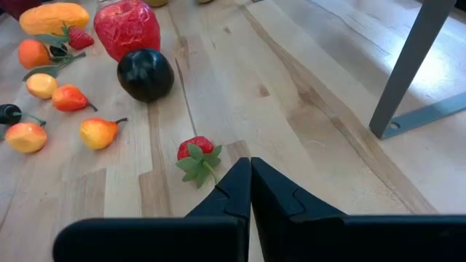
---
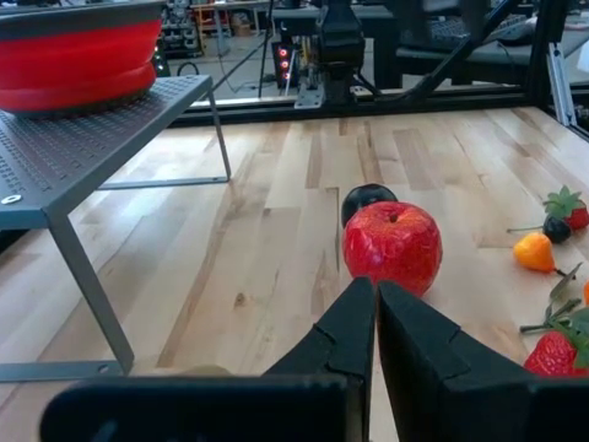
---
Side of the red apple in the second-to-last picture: left.
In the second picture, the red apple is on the right.
